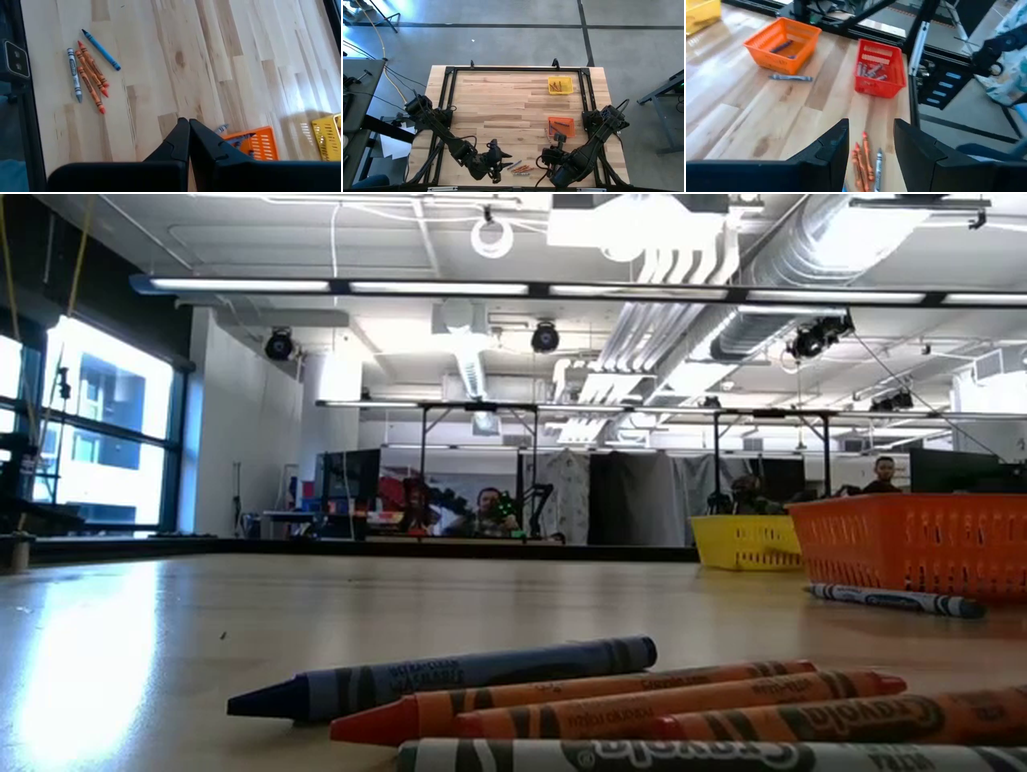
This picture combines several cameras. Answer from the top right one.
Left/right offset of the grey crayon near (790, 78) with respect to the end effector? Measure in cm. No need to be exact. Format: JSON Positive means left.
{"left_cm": 16}
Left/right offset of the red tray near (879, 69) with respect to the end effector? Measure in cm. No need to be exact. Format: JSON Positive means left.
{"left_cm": -5}
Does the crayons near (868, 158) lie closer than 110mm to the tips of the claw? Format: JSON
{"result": false}
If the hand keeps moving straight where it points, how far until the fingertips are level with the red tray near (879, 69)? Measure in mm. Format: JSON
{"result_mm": 365}
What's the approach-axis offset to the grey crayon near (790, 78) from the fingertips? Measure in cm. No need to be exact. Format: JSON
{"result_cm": 27}
